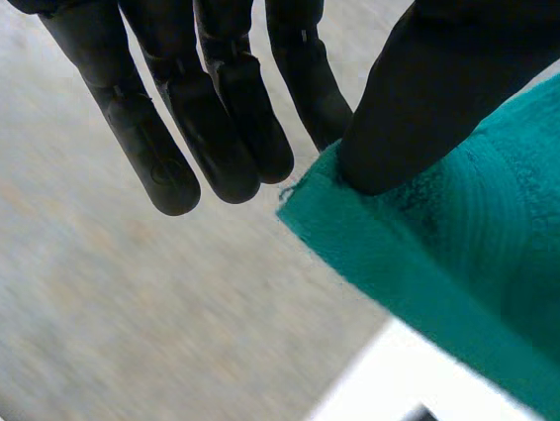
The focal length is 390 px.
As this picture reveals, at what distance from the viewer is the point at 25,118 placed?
62.7cm

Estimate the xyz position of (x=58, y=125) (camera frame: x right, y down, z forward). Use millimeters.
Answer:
(-363, -140, 633)

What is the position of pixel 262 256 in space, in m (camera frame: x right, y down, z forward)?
(-0.029, 0.076, 0.646)

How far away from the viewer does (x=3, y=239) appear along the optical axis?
0.597 meters

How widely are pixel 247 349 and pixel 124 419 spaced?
21.0cm

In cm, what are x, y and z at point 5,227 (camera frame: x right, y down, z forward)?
(-42.8, 2.6, 60.0)

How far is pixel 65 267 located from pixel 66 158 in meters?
0.175

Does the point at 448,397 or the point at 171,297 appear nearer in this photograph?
the point at 448,397

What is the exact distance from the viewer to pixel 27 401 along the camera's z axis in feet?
1.872

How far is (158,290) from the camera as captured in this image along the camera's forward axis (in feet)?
2.022

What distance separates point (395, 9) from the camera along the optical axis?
0.745 meters

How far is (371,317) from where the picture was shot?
0.656 metres

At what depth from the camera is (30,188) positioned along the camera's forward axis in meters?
0.613

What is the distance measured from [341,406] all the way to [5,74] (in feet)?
2.516

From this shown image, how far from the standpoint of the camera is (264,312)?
633 millimetres

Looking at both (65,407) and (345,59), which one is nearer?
(65,407)

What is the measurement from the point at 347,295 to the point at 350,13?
0.524 m

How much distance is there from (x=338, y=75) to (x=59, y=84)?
48.2 cm

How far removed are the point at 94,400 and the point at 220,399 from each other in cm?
18.8

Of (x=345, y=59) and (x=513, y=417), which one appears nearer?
(x=513, y=417)

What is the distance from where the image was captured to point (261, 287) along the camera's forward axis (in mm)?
638

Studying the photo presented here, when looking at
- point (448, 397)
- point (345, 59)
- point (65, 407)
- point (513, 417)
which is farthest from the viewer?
point (345, 59)

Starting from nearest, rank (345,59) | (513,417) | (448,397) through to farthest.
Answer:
(513,417)
(448,397)
(345,59)
